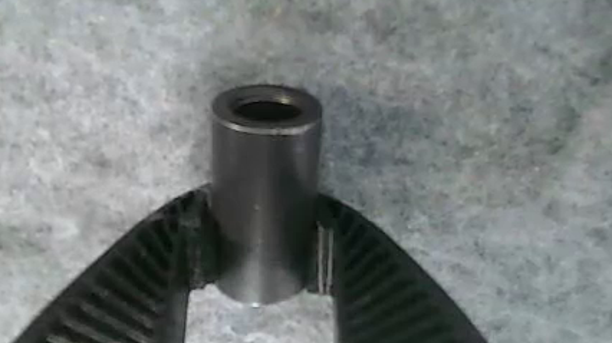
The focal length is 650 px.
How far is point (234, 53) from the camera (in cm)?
11.4
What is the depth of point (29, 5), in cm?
11.2
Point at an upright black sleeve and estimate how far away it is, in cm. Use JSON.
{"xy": [265, 178], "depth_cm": 10.2}
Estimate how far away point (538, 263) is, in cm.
12.5
